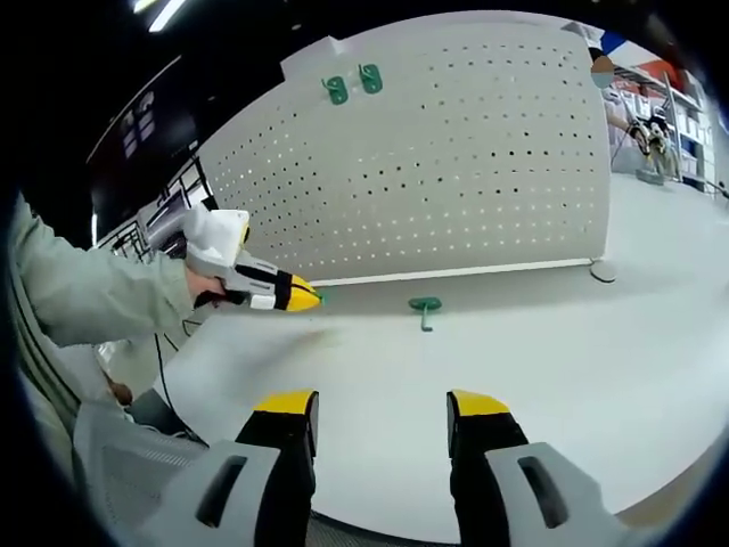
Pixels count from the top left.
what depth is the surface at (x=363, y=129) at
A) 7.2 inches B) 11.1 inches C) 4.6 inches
B
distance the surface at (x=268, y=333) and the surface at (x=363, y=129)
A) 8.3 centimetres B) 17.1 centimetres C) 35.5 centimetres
C
